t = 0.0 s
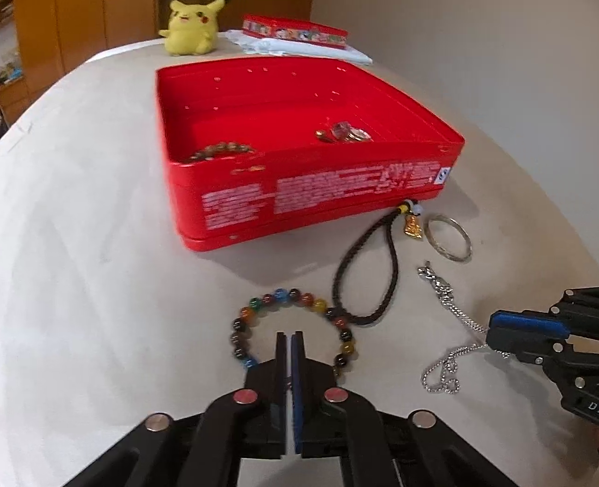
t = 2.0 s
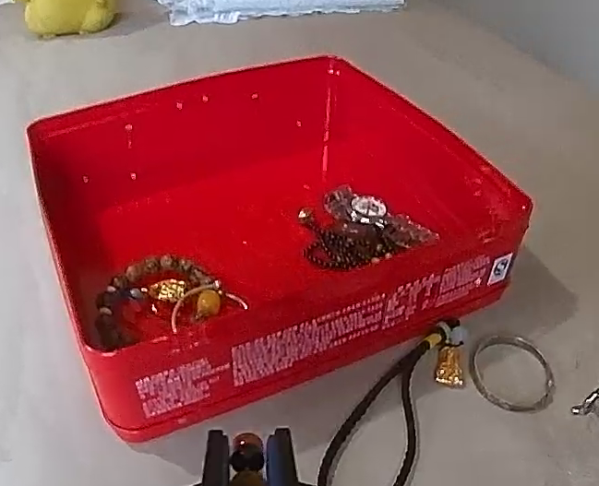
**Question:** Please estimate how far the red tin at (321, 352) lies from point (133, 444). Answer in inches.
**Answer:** 4.0 in.

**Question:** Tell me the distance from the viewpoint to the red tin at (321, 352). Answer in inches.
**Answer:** 10.6 in.

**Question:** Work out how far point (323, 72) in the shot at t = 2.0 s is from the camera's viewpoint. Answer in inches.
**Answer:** 17.5 in.

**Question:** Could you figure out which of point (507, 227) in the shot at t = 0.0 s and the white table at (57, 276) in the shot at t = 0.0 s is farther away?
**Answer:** Point (507, 227) in the shot at t = 0.0 s.

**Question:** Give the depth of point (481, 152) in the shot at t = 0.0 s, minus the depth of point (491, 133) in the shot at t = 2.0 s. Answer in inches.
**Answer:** -4.6 in.

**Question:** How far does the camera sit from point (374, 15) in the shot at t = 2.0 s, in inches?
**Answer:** 30.2 in.

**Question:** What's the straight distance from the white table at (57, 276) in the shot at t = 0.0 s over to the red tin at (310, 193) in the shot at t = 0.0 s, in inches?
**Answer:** 7.3 in.

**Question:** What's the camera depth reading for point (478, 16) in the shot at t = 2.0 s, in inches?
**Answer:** 59.8 in.

